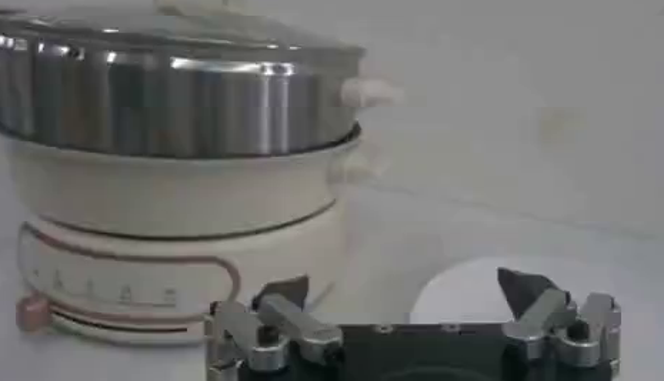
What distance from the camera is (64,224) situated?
0.34m

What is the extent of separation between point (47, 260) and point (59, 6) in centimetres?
68.0

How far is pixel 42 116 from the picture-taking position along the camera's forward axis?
0.999 ft

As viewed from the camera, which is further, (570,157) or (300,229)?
(570,157)

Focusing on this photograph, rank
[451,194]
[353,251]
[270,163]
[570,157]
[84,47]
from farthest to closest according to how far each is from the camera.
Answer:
[451,194], [570,157], [353,251], [270,163], [84,47]

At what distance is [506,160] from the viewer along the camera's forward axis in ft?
2.14

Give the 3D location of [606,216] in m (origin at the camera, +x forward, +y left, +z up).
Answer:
(0.628, -0.393, -0.038)

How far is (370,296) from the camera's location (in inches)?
17.53

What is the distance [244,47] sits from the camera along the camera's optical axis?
0.974 feet

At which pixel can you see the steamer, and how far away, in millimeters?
(166, 102), 294 millimeters

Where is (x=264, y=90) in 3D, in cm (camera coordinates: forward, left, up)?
(31.0, 4.3, 6.6)

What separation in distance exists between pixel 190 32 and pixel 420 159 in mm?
458

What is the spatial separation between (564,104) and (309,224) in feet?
1.41

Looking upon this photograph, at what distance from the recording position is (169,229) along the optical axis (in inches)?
12.82

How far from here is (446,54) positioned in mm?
637

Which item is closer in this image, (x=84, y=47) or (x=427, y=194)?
(x=84, y=47)

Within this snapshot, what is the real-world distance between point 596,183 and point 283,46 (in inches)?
20.35

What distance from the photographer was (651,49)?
54.4 centimetres
